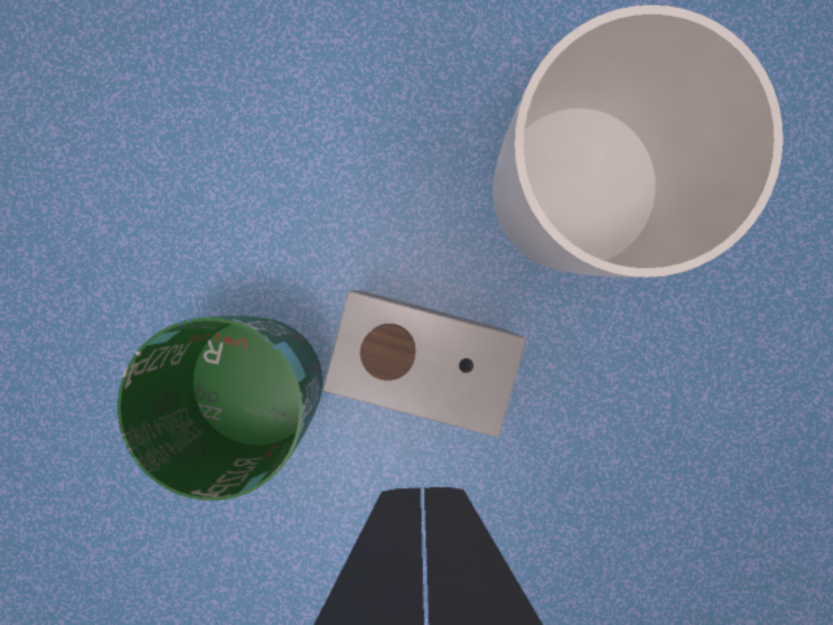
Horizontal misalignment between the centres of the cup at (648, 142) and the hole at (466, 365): 4 inches
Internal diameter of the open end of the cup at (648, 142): 3 inches
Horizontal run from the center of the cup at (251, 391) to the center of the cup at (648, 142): 7 inches
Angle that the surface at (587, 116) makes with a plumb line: 89 degrees
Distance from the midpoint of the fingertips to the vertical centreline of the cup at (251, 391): 3 inches
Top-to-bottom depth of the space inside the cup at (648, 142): 3 inches
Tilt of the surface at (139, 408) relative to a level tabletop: 89 degrees
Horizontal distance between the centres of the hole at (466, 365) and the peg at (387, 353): 1 inch
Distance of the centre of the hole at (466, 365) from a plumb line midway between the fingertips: 1 inch
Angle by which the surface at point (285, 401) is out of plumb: 90 degrees
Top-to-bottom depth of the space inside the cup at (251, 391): 2 inches
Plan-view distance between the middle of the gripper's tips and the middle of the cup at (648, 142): 4 inches
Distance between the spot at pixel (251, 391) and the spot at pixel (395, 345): 3 inches
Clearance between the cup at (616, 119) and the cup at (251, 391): 4 inches
